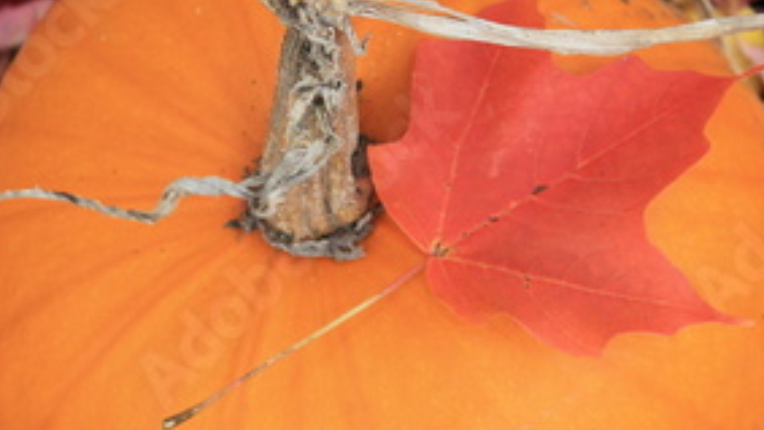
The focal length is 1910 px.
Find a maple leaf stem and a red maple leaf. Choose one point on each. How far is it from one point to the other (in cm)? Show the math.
Maple leaf stem: at (292, 350), depth ≈ 45.8 cm
Red maple leaf: at (546, 185), depth ≈ 46.7 cm
Gap in the image plane ≈ 7.4 cm
Depth gap = 46.7 − 45.8 = 0.9 cm
Straight-line distance = √(gap in the image plane² + depth gap²) = √(7.4² + 0.9²) = 7.5 cm
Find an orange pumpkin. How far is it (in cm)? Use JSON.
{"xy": [390, 409], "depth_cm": 47.8}
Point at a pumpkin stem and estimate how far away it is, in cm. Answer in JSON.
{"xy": [309, 106], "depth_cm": 45.0}
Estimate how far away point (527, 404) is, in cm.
47.7
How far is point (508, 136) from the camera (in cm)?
47.0
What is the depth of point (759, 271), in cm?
50.1
